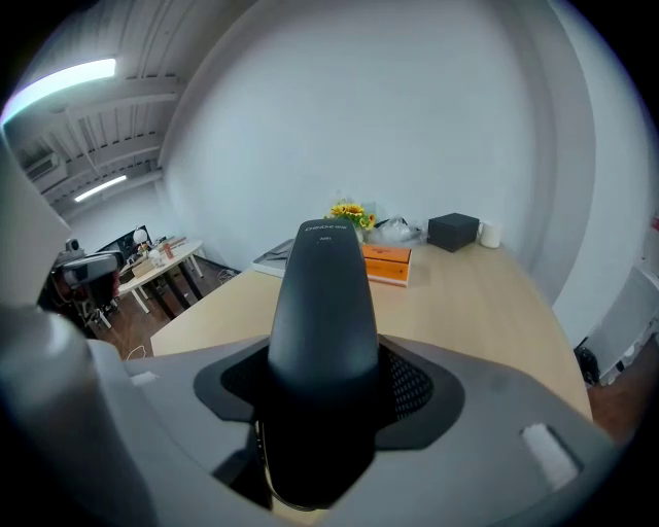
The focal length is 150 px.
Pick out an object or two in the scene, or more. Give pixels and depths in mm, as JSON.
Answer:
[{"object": "handset", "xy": [324, 299], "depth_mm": 91}]

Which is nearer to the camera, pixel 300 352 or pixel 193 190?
pixel 300 352

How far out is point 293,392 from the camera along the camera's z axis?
69 millimetres

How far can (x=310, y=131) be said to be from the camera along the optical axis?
2.415ft

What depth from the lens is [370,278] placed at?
1.372ft

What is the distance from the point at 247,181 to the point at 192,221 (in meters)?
2.10

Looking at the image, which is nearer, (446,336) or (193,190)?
(446,336)

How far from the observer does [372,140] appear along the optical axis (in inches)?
24.60

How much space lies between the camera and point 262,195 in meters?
1.16

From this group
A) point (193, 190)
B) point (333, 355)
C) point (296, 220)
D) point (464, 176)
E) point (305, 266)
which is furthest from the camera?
point (193, 190)

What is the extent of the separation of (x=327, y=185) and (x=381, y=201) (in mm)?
324

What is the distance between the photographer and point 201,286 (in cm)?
221.8

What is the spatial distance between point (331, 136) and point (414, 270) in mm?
785

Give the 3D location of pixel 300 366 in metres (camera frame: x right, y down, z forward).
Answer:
(-0.016, 0.057, 0.073)

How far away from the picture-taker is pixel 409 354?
7.1 centimetres

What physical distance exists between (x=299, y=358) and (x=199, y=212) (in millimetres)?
2846

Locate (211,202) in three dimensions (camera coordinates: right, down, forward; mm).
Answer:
(-1491, -737, 1613)

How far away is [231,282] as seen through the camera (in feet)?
1.78
